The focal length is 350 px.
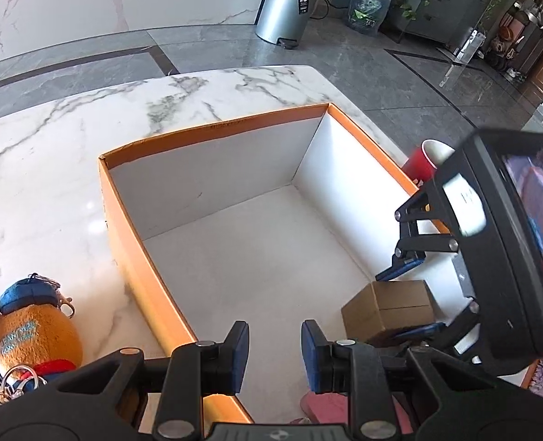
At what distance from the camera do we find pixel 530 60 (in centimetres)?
359.6

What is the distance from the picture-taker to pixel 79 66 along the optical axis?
1.092m

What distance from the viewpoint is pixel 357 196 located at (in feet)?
1.034

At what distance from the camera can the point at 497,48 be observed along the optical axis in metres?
3.424

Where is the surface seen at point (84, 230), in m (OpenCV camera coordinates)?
(-0.170, 0.007, 0.281)

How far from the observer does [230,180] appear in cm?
30.1

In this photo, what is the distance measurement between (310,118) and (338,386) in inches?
9.87

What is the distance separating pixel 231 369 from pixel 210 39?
163.9cm

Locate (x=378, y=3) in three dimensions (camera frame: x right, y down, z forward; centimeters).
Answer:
(72.1, -151.3, 196.5)

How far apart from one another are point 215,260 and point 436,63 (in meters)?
2.864

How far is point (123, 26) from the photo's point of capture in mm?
1289

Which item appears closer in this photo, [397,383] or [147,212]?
[397,383]

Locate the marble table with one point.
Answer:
(23,178)

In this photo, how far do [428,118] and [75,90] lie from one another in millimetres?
1591

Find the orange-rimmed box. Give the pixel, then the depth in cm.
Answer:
(148, 271), 16.3 cm

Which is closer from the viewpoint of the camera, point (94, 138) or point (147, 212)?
point (147, 212)

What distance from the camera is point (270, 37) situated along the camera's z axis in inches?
61.48

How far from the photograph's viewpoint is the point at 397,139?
133.0 centimetres

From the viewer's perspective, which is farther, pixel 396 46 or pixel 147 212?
pixel 396 46
